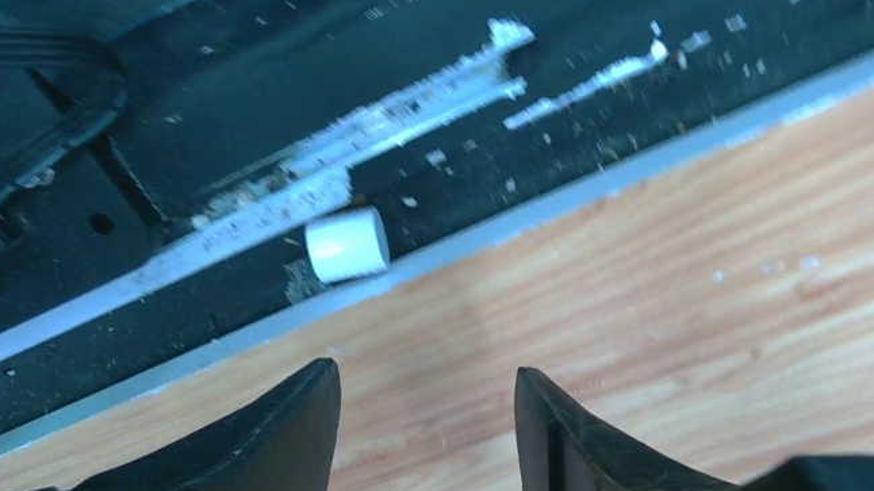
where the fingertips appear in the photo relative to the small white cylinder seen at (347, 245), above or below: below
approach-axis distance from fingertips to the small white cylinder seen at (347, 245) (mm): 41
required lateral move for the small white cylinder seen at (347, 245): left
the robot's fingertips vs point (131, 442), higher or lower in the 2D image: higher
